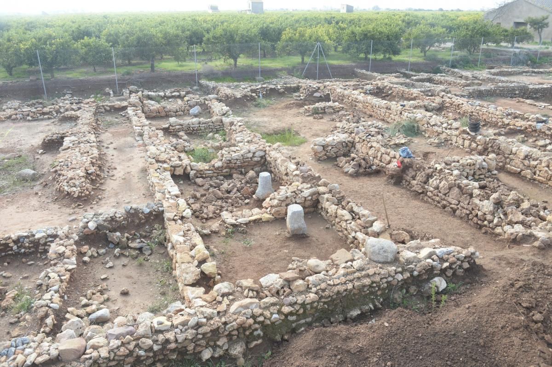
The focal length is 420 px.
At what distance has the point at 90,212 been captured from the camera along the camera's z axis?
10.1 meters

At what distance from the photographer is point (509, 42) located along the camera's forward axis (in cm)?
4453

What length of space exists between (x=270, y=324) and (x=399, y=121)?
41.1 feet

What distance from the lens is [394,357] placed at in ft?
17.4

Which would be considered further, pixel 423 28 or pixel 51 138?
pixel 423 28

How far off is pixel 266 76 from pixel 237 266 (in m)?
23.2

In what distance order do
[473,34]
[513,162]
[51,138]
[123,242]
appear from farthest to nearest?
[473,34], [51,138], [513,162], [123,242]

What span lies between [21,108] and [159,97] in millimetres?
6282

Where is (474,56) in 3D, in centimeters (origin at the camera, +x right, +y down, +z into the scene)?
(1825, -1165, 3825)

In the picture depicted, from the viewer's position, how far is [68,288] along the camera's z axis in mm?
7414

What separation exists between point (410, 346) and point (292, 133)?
11.6 m

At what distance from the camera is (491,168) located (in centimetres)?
1160

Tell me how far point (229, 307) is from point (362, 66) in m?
30.1

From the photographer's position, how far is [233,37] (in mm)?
31859

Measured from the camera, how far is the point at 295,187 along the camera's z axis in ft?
33.0

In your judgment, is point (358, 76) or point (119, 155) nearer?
point (119, 155)

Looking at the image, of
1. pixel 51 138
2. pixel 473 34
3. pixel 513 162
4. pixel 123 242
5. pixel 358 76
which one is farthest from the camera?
pixel 473 34

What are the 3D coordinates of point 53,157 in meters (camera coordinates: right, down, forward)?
(-7.58, -0.89, 14.19)

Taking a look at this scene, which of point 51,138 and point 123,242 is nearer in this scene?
point 123,242

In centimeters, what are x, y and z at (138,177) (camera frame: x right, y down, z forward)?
(-403, -16, 1219)

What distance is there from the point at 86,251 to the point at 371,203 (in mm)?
6612

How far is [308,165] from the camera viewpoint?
12.9m

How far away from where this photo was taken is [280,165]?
38.7ft
